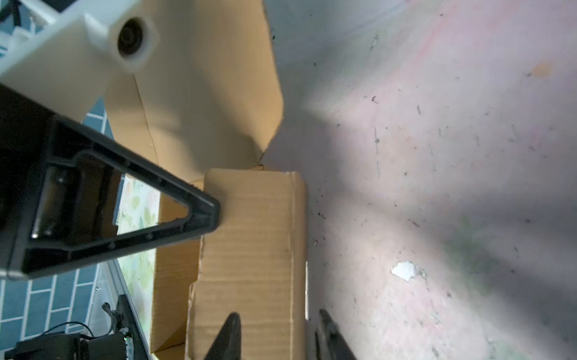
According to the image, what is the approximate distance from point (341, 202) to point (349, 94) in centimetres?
7.1

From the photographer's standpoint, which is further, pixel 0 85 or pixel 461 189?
pixel 461 189

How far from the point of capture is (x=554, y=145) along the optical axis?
10.8 cm

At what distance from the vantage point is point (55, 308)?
0.547 m

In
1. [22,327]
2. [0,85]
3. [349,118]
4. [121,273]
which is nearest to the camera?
[0,85]

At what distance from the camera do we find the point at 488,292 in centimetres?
11.4

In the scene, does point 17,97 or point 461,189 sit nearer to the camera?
point 17,97

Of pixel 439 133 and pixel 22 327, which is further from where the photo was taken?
pixel 22 327

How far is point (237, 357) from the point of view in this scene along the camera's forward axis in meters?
0.079

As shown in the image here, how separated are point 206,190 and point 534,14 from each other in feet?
0.565

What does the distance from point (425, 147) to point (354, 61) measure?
3.00 inches

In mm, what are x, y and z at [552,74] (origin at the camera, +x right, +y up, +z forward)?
(113, 43, 111)

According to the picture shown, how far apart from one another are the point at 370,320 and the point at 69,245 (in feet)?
0.528

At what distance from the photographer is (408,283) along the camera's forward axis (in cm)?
13.5

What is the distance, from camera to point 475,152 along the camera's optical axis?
4.88 inches

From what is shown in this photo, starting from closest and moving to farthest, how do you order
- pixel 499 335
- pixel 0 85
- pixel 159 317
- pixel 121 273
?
pixel 0 85, pixel 499 335, pixel 159 317, pixel 121 273

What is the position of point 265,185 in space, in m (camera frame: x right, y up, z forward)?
(-0.013, -0.003, 0.131)

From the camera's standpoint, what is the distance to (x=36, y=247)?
0.289 feet

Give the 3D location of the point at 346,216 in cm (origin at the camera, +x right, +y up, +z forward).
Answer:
(3.9, -2.3, 16.3)

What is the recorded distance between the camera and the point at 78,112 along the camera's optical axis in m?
0.130

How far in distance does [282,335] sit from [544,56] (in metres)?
0.172

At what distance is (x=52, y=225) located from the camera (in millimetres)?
94

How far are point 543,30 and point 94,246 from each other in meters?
0.217
